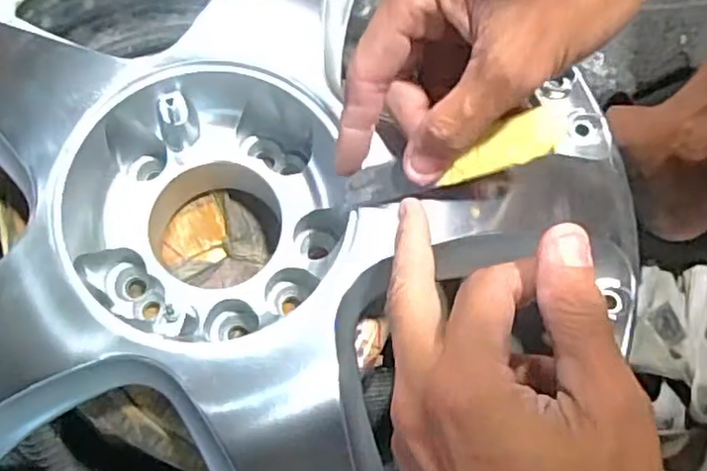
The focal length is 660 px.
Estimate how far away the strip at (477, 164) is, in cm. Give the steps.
Edges: (346, 205), (566, 121)
Physical size ≈ 10.5 cm
Size in pixels = √((566 − 346)² + (205 − 121)²) = 235 px
Depth = focal length × physical size ÷ size in pixels = 660 × 10.5 ÷ 235 = 29.5 cm
